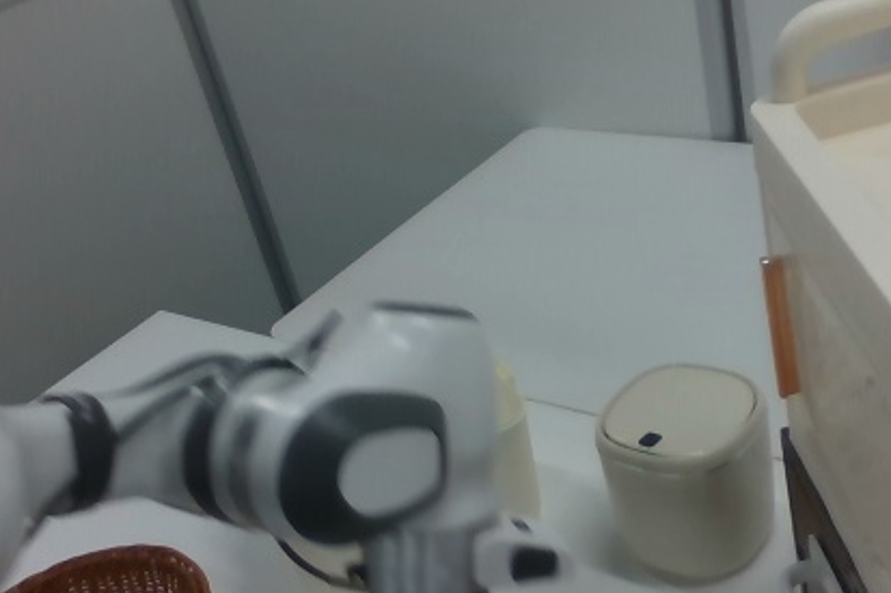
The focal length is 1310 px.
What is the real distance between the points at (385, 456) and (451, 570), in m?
0.11
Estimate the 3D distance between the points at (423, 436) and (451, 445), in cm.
3.9
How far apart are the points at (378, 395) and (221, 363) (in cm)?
11.0
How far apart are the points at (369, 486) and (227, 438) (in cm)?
8.2
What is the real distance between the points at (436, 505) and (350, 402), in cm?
10.1
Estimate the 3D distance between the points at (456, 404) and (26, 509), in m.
0.26
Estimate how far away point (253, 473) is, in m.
0.69
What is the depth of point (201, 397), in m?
0.74
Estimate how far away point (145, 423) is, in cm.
74.5
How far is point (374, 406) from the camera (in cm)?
70.6
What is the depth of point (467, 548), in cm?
78.0
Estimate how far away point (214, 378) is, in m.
0.75
